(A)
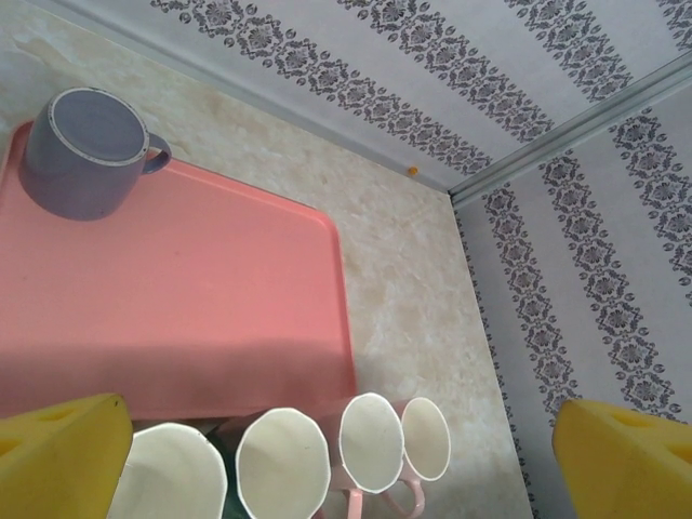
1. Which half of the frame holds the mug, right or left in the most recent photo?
left
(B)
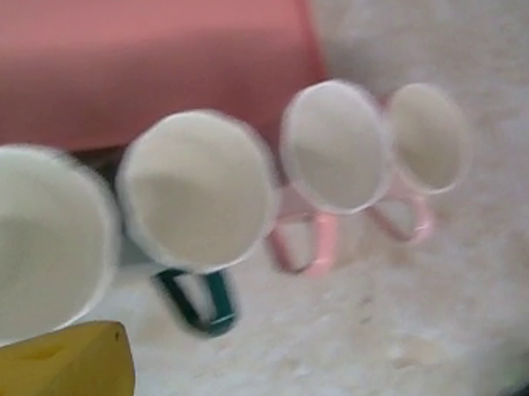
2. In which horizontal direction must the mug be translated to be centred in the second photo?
right
